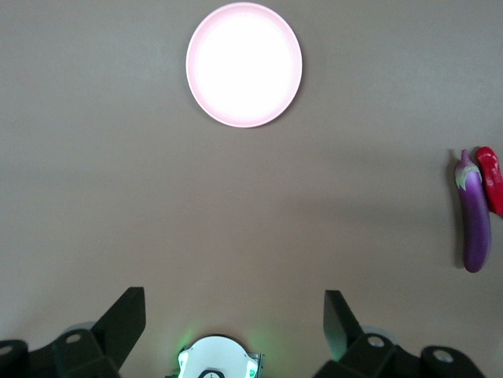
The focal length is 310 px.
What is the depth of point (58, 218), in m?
0.64
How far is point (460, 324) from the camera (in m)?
0.67
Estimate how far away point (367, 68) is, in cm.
52.8
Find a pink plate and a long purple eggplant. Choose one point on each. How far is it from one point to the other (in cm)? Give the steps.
Pink plate: pixel (244, 67), depth ~ 53.1 cm
Long purple eggplant: pixel (467, 173), depth ~ 54.3 cm
Difference across the image ~ 44.2 cm
Depth difference = 54.3 - 53.1 = 1.2 cm
Straight-line distance = sqrt(difference across the image**2 + depth difference**2) = sqrt(44.2**2 + 1.2**2) = 44.2 cm
